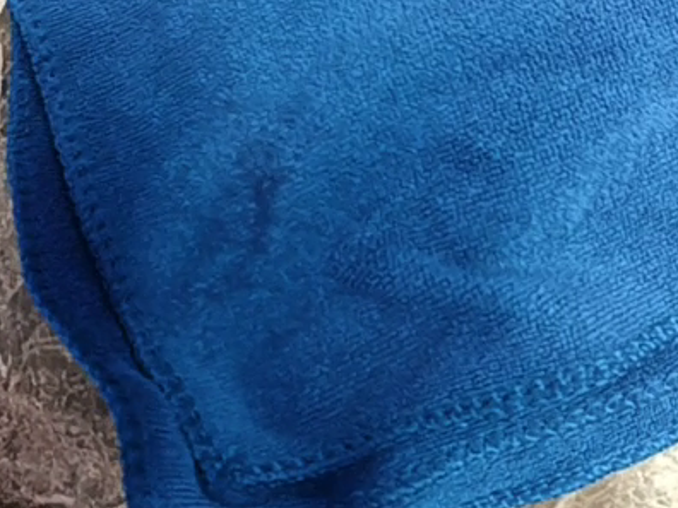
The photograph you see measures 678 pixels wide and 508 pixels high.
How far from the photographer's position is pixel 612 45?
10.2 cm

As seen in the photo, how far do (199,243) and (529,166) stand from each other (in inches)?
2.72

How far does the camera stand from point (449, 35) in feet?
0.355

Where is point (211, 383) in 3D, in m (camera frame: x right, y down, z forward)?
(-0.027, 0.028, 0.122)

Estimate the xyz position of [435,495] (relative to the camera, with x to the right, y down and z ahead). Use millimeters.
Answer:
(21, 50, 115)

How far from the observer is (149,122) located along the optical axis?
12.0 centimetres

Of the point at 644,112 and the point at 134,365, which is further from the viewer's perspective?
the point at 134,365

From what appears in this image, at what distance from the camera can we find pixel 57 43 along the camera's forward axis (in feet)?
0.391

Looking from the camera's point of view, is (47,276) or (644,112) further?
(47,276)

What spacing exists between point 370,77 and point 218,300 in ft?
0.183

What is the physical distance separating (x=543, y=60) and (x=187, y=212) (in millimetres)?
79

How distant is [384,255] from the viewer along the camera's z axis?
0.115 meters

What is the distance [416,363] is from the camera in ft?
0.372

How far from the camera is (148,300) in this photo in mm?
124

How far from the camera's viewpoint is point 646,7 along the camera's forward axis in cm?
9.9

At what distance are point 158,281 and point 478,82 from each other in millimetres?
78

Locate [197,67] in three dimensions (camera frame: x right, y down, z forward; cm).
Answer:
(-2.9, -4.0, 11.8)

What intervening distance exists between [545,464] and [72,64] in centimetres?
13.6

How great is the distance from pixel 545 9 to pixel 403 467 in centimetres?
9.5

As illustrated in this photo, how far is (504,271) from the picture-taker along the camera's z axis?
110 millimetres
